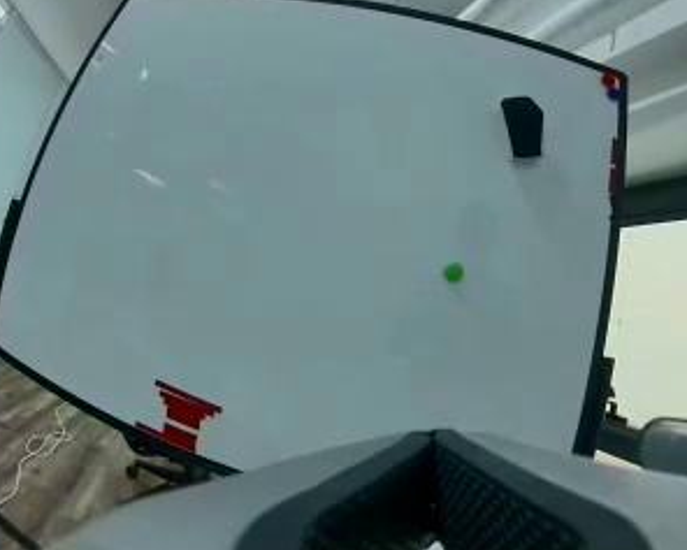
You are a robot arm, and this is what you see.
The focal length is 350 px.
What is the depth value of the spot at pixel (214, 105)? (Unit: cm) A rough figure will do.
61
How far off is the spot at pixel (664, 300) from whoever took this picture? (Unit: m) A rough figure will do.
0.84
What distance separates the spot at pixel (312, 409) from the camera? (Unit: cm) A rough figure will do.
54
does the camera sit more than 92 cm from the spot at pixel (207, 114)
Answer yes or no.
No.
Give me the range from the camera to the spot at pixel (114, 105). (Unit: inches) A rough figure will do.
25
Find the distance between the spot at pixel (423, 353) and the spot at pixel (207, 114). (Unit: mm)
566
